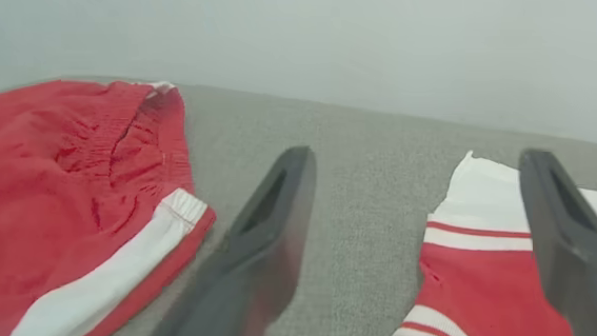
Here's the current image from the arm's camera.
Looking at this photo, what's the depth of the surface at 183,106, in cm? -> Estimated at 44.3 cm.
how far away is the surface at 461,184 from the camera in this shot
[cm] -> That's 35.4 cm.
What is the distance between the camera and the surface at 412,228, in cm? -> 30.9 cm from the camera.
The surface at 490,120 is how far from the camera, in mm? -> Roughly 629 mm from the viewpoint.
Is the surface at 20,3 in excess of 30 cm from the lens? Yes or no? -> yes
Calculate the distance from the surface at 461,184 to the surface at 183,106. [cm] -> Around 23.6 cm.
